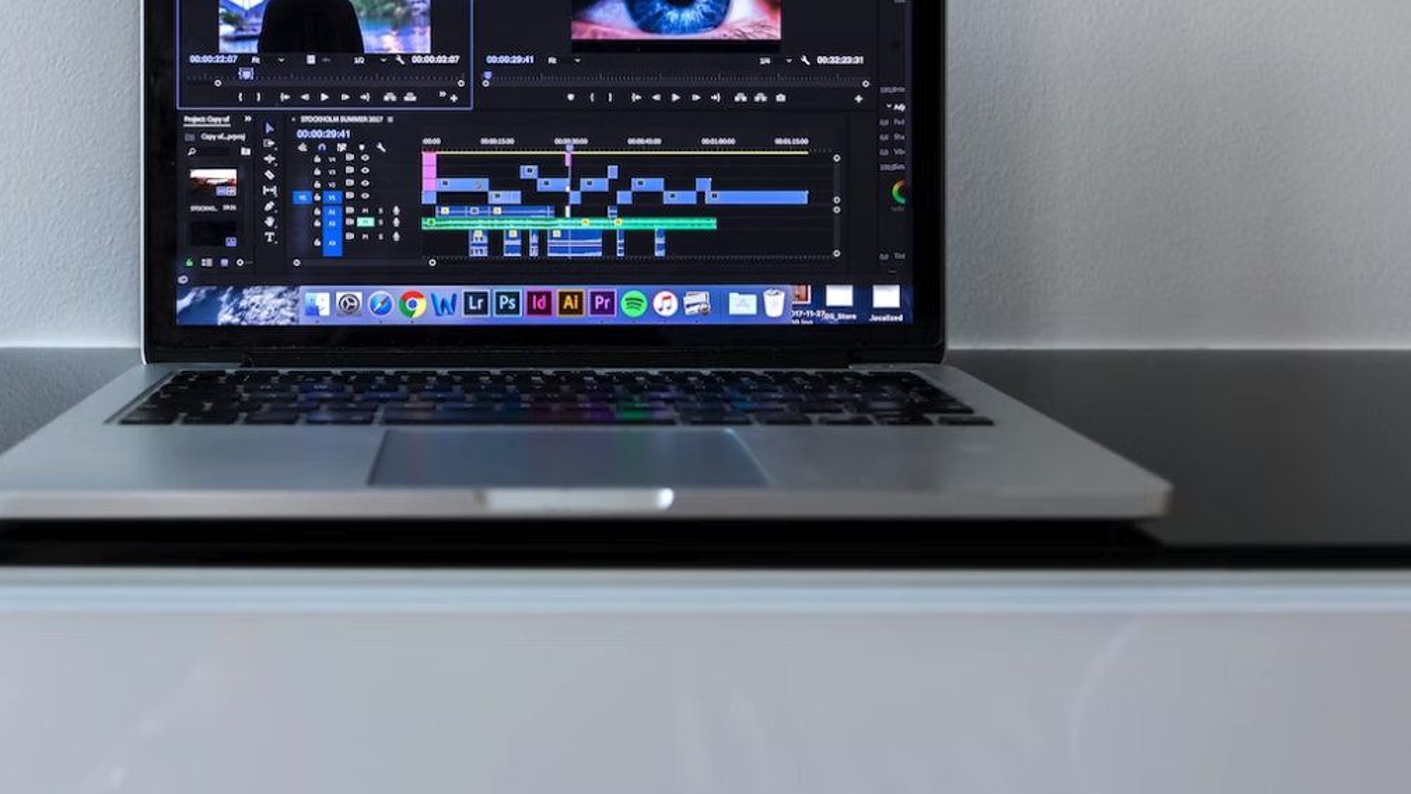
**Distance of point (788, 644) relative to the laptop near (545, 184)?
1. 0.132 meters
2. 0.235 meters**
2. 0.235 meters

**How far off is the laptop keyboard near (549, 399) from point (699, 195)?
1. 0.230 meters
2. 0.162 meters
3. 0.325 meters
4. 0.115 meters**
4. 0.115 meters

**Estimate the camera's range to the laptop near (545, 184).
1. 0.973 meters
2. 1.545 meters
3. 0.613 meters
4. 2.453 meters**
3. 0.613 meters

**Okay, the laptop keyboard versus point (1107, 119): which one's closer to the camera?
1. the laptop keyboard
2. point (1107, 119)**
1. the laptop keyboard

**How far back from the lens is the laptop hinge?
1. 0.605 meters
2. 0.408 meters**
1. 0.605 meters

